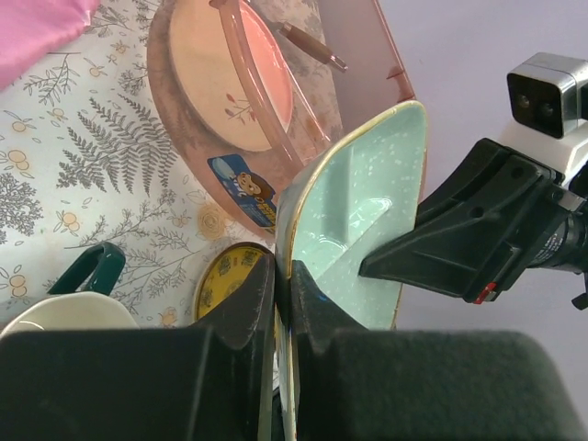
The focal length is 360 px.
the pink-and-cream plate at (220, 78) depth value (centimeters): 44.2
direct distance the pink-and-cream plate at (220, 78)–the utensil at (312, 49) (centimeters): 20.2
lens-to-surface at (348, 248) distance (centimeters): 19.5
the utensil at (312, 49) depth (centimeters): 56.9
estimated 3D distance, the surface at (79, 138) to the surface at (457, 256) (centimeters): 32.0
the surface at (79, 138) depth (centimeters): 31.3
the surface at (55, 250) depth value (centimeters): 29.0
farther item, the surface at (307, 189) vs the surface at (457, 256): surface at (457, 256)
